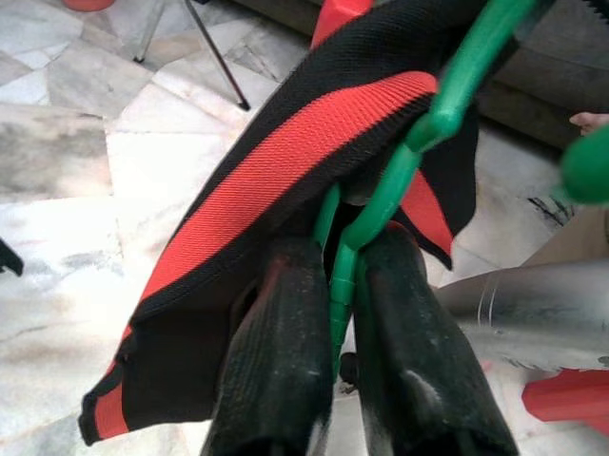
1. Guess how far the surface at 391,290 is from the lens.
Seen from the camera, the surface at 391,290 lies at a depth of 0.068m.
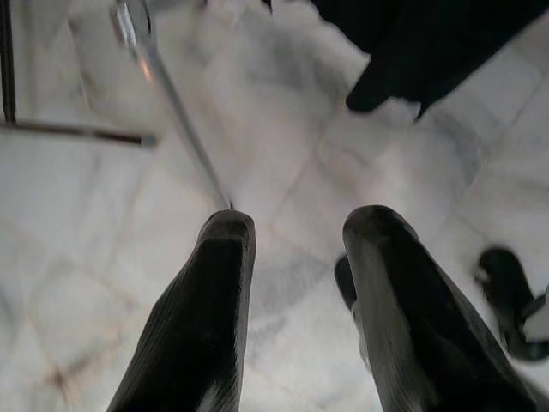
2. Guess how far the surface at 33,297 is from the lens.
Seen from the camera, the surface at 33,297 lies at a depth of 0.692m.
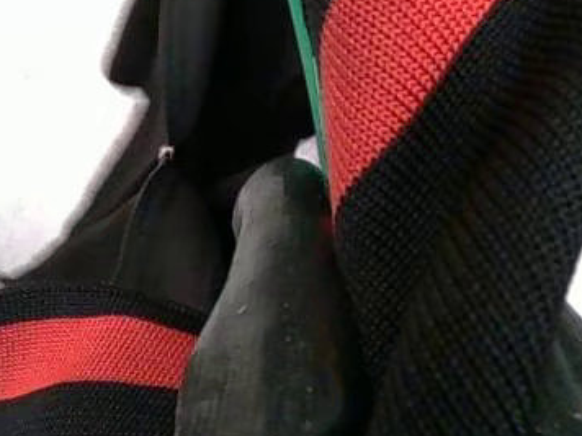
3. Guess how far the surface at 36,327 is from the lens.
Seen from the camera, the surface at 36,327 lies at a depth of 0.105m.
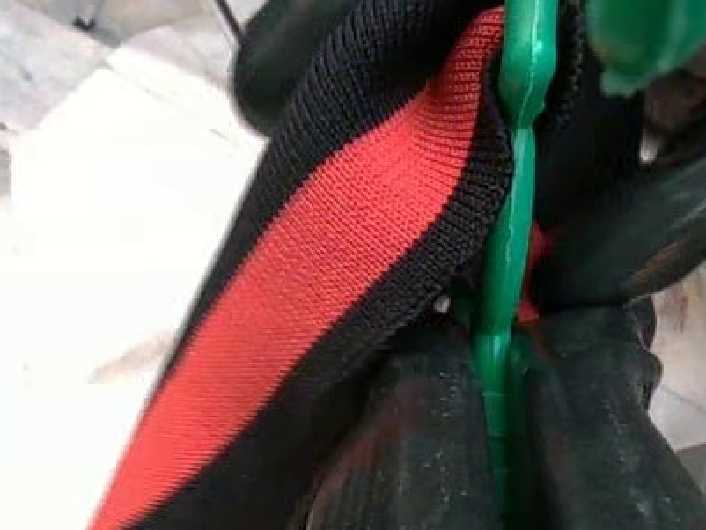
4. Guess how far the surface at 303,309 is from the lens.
Seen from the camera, the surface at 303,309 lies at a depth of 0.091m.
